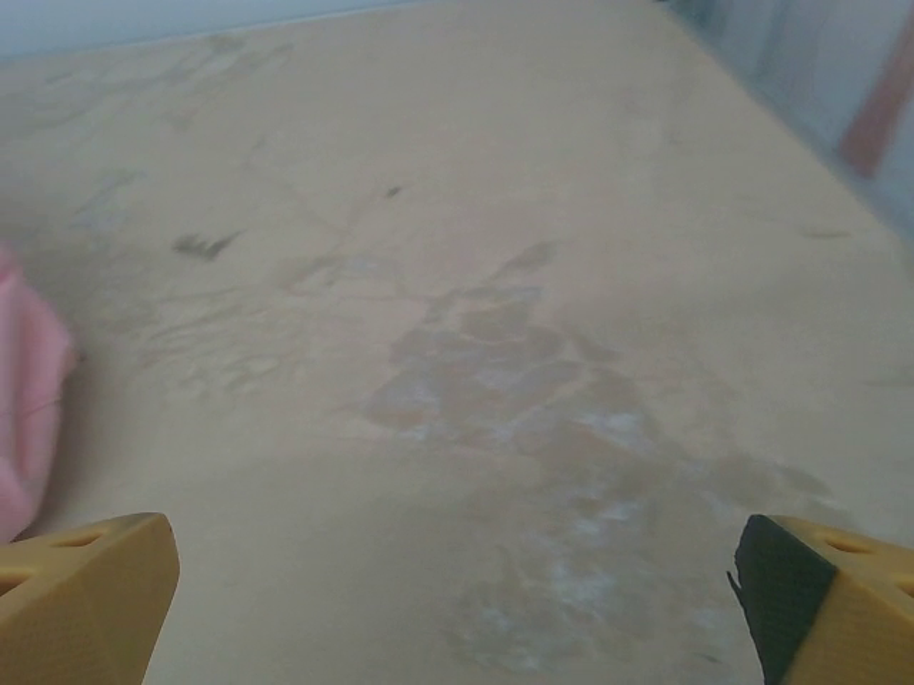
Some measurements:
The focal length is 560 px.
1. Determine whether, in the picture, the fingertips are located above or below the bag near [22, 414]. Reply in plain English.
In the picture, the fingertips are below the bag near [22, 414].
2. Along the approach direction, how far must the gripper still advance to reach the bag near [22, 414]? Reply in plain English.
The forward offset of the bag near [22, 414] from the gripper's fingertips along the approach axis is 0.084 metres.
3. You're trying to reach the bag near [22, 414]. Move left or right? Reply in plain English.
To bring the tool in line with the bag near [22, 414], nudge it left.
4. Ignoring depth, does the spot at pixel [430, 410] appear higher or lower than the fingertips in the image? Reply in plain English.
The spot at pixel [430, 410] is higher in the image.
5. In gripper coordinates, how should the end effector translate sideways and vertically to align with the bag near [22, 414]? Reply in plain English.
The sideways and vertical offset from the gripper's axis to the bag near [22, 414] is 0.146 metres left and 0.034 metres down.
